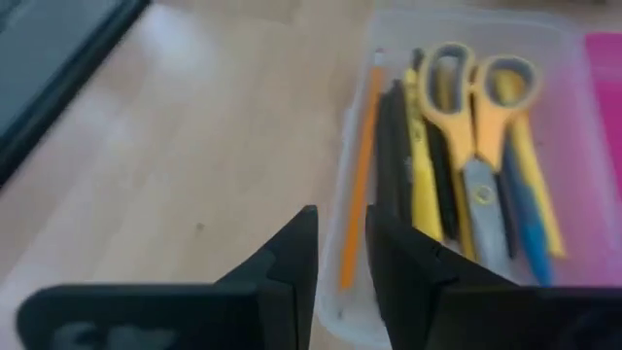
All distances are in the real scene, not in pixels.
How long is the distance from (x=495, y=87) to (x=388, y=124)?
65 mm

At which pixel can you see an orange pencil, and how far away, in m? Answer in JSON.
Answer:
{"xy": [362, 185], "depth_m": 0.167}

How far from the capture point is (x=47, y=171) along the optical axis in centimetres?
18.7

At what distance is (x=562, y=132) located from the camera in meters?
0.172

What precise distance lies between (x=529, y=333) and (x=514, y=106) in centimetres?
16.3

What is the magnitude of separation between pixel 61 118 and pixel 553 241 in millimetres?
293

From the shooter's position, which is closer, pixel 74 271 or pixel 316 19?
pixel 74 271

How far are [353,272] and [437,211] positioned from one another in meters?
0.050

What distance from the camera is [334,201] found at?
0.172 metres

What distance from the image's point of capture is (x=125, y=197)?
17.8 centimetres

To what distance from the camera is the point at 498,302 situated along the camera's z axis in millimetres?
41

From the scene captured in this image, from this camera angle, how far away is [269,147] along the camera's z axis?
0.192 meters

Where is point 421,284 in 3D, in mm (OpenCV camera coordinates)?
(23, 23, 63)

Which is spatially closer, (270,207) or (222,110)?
(270,207)

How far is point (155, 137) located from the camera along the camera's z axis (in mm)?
197

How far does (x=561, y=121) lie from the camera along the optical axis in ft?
0.572

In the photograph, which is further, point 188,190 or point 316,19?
point 316,19

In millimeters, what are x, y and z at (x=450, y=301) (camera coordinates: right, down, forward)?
(24, 22, 53)
